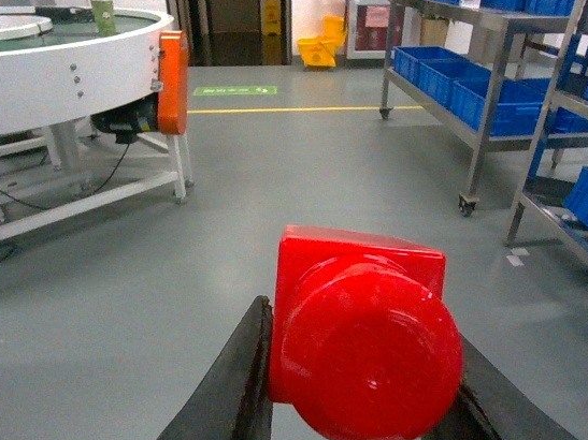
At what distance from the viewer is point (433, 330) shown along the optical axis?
0.06 m

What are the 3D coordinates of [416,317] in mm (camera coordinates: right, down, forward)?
(18, 14, 62)

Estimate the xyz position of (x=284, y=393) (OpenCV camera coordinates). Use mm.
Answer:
(-2, 29, 73)

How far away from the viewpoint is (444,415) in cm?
7.1

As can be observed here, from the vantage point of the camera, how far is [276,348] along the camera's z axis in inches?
2.98

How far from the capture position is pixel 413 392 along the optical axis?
0.06 m

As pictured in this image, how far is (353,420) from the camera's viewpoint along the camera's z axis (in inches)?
2.48

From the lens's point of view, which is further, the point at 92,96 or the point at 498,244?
the point at 498,244

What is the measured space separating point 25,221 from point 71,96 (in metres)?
0.62

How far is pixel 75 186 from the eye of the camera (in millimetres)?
2214

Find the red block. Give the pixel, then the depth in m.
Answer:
(364, 348), 0.062 m

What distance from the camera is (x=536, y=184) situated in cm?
175.8

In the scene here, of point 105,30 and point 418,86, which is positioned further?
point 418,86

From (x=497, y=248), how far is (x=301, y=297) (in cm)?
202.0

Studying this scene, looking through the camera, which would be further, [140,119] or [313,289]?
[140,119]

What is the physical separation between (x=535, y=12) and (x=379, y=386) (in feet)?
7.72

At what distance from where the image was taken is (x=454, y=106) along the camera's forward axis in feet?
7.30

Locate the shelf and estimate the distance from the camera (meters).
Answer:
(496, 71), 1.752 meters
